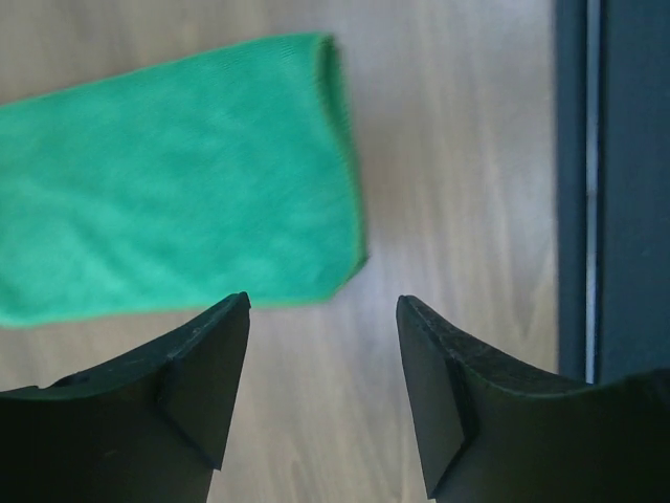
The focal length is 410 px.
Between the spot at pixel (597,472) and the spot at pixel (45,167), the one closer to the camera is the spot at pixel (597,472).
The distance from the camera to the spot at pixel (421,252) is twenty-three centimetres.
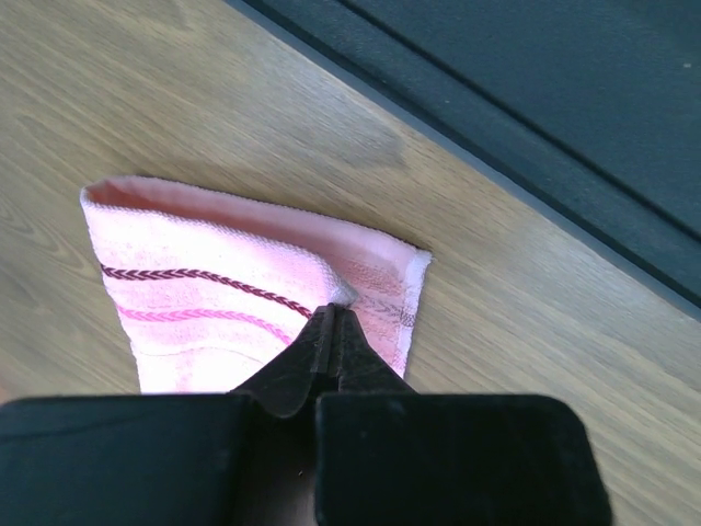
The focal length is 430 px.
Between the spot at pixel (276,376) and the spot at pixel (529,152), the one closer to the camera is the spot at pixel (276,376).
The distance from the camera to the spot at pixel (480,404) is three centimetres.
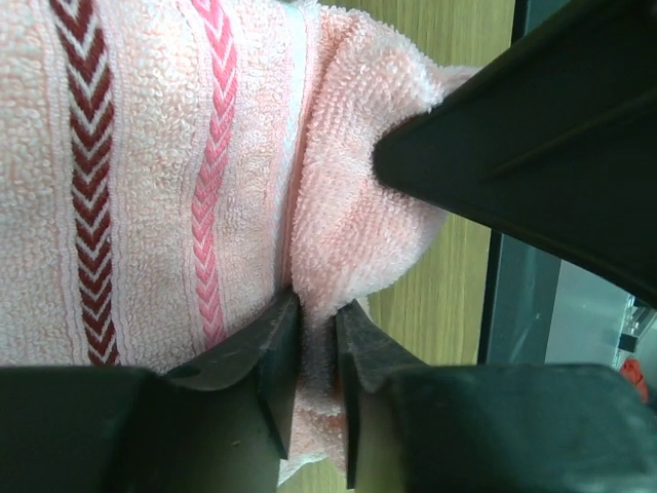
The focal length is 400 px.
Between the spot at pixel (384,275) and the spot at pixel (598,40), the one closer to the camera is the spot at pixel (598,40).
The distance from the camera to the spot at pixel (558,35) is nine centimetres.
